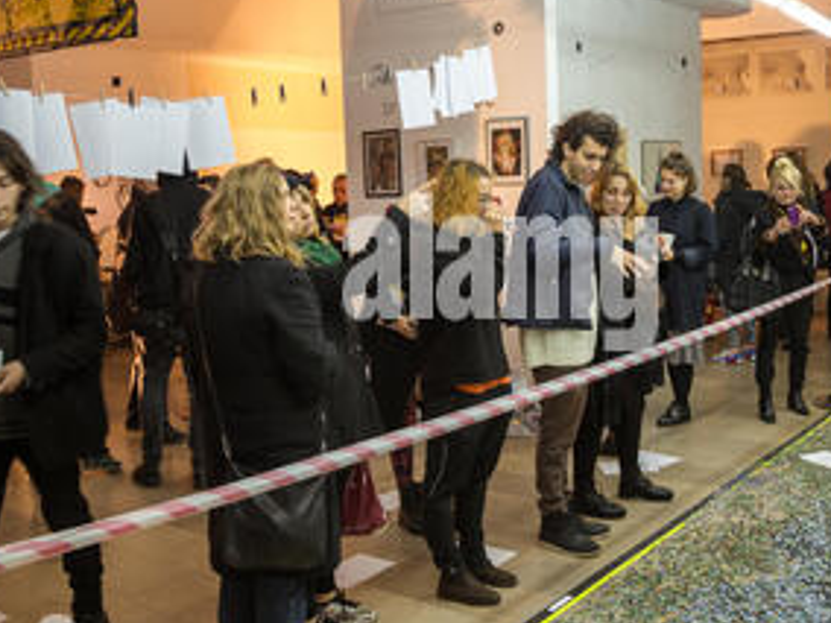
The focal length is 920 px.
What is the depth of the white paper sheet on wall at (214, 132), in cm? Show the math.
Endpoints: (210, 96), (212, 168)
True span ≈ 35.1 cm
Span in the image = √((212 - 210)² + (168 - 96)²) = 72 px
Distance = focal length · true span / span in the image = 920 · 35.1 / 72 = 448.5 cm
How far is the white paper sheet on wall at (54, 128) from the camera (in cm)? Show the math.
Endpoints: (44, 93), (57, 174)
True span ≈ 35.7 cm
Span in the image = √((57 - 44)² + (174 - 93)²) = 82 px
Distance = focal length · true span / span in the image = 920 · 35.7 / 82 = 400.5 cm
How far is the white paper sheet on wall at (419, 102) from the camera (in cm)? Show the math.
Endpoints: (412, 69), (419, 129)
True span ≈ 35.5 cm
Span in the image = √((419 - 412)² + (129 - 69)²) = 60 px
Distance = focal length · true span / span in the image = 920 · 35.5 / 60 = 544.3 cm
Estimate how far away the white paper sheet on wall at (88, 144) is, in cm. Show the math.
Endpoints: (84, 102), (99, 178)
True span ≈ 34.8 cm
Span in the image = √((99 - 84)² + (178 - 102)²) = 77 px
Distance = focal length · true span / span in the image = 920 · 34.8 / 77 = 415.8 cm
